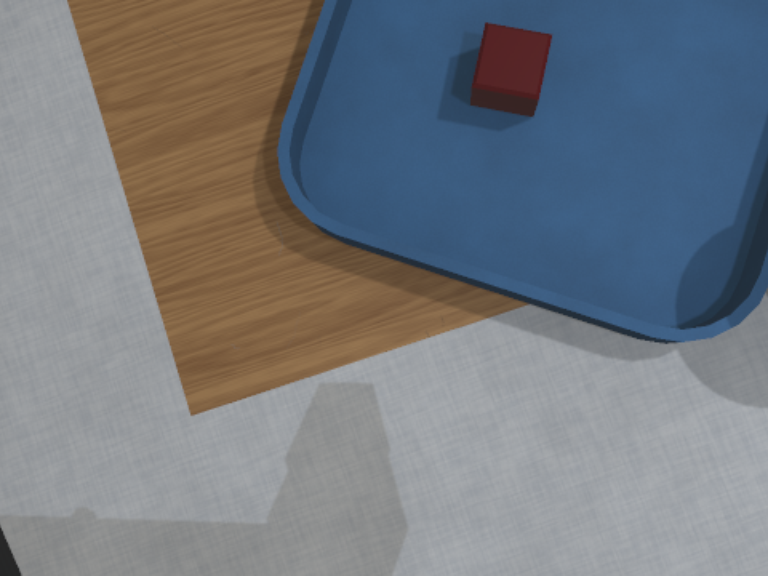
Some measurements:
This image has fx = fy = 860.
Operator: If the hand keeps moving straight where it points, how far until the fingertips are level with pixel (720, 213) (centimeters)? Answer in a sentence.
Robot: Depth-wise, along the approach, pixel (720, 213) lies in front of the fingers by 23.7 cm.
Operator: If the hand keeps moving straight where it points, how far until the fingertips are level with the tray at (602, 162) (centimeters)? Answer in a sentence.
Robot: Depth-wise, along the approach, the tray at (602, 162) lies in front of the fingers by 25.2 cm.
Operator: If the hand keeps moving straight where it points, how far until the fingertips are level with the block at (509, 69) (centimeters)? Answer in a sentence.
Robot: Depth-wise, along the approach, the block at (509, 69) lies in front of the fingers by 25.3 cm.
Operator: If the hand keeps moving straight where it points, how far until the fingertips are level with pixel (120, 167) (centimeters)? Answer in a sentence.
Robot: Depth-wise, along the approach, pixel (120, 167) lies in front of the fingers by 25.8 cm.
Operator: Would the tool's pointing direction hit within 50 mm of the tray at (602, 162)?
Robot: no
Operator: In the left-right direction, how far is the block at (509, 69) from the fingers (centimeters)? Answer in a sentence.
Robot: The horizontal offset in the image from the tool tip to the block at (509, 69) is 3.2 cm right.
